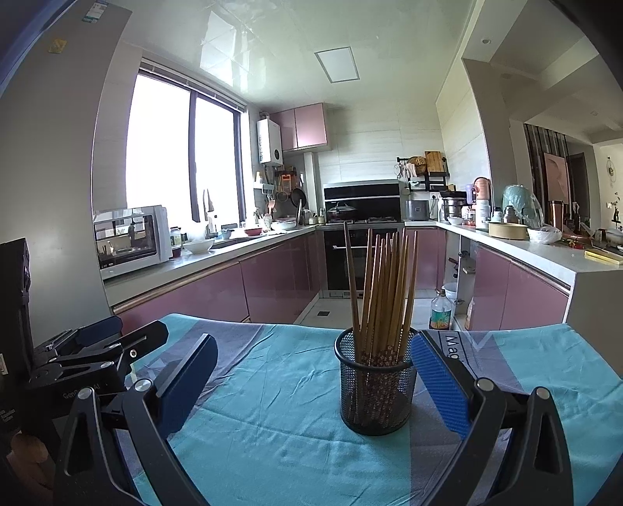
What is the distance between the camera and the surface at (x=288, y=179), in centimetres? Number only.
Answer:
276.7
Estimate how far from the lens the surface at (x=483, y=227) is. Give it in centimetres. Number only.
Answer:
130.9
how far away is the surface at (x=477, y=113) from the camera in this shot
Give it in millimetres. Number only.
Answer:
1173
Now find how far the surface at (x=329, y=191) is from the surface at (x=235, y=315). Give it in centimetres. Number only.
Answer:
205.8
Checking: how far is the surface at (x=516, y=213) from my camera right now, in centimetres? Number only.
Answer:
93.7
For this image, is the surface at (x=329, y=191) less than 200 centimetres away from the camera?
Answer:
No
